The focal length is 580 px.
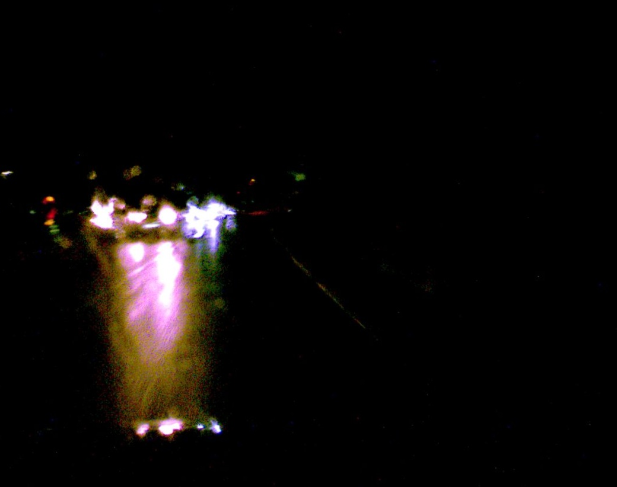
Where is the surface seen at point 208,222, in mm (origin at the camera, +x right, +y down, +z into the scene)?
(-8911, -1762, 49426)

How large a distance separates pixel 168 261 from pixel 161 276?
3156mm

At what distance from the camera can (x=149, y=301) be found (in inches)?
345

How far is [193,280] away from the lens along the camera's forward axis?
11032 mm

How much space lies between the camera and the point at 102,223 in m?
38.5

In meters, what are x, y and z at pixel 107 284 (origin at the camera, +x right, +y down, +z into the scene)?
(-3.74, 0.78, 10.26)

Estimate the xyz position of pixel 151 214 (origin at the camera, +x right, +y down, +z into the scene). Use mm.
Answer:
(-7339, -1285, 25720)

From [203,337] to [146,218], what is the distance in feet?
66.0

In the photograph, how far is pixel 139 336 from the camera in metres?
6.59

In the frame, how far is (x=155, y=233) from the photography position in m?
25.7

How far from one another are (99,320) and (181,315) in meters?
1.09

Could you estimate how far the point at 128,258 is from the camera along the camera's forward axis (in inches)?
584

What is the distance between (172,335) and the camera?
668 centimetres

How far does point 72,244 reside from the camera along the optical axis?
64.0 ft

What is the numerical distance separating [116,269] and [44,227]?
9.85 meters

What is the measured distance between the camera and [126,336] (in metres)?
6.56
